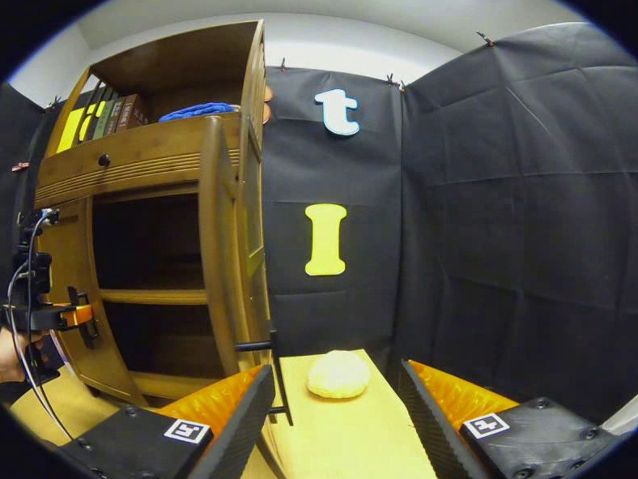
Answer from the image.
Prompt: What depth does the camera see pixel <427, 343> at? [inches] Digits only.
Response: 35.5

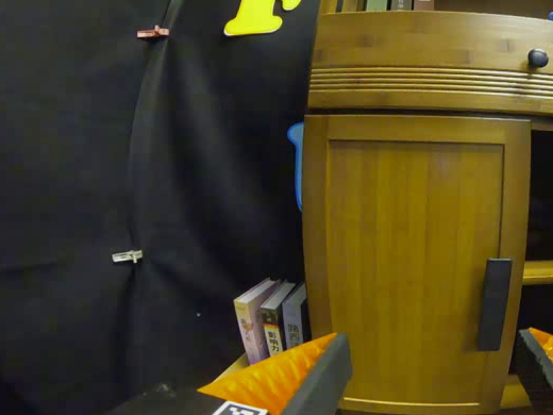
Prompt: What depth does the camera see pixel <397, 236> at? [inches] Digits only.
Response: 15.7

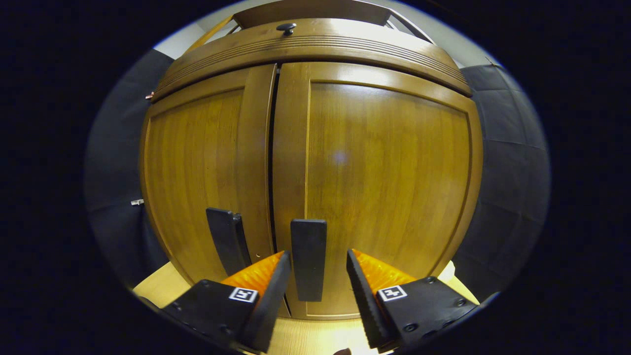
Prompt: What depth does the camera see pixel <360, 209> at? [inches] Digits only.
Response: 6.2

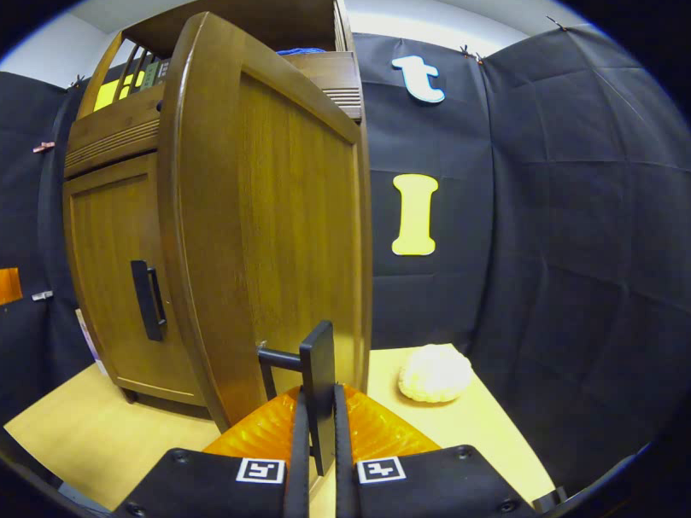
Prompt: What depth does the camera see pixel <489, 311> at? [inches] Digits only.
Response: 38.6

